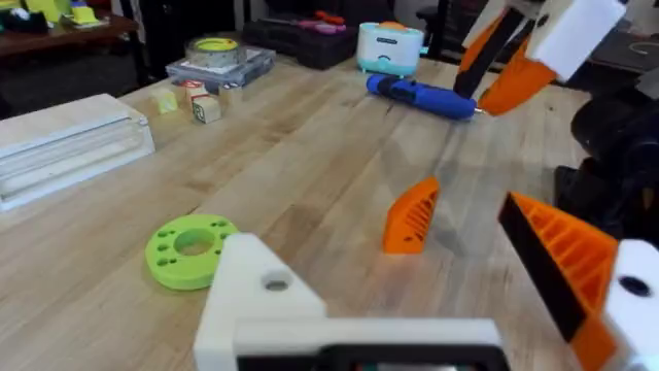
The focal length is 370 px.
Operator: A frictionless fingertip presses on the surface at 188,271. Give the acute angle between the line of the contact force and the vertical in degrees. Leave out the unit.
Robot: 8
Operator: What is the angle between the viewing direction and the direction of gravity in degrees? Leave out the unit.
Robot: 54
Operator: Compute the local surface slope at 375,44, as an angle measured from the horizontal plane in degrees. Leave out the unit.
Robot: 88
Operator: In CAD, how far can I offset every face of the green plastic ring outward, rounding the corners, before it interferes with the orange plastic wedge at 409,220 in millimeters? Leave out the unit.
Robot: 148
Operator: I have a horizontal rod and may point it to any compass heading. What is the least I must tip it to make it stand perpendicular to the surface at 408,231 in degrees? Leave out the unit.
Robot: 0
